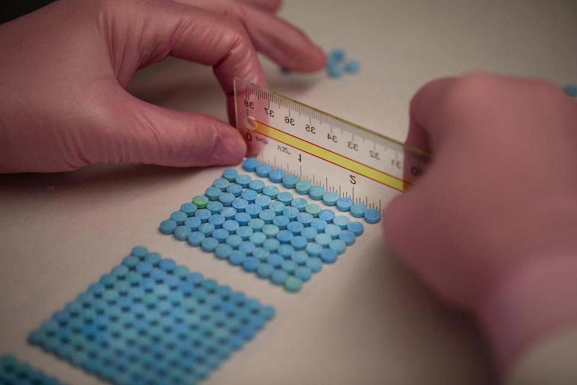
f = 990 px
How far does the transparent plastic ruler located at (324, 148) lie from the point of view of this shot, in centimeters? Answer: 39.7cm.
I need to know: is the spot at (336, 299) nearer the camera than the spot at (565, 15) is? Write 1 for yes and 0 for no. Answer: 1
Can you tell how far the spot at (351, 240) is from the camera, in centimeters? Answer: 37.8cm.
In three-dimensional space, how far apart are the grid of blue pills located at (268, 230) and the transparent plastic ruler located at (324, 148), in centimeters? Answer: 4.2cm.
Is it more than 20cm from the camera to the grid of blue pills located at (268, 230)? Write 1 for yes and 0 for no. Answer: 1
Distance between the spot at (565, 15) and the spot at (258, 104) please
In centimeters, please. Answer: 19.2cm.
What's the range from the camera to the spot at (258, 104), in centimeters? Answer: 41.1cm.
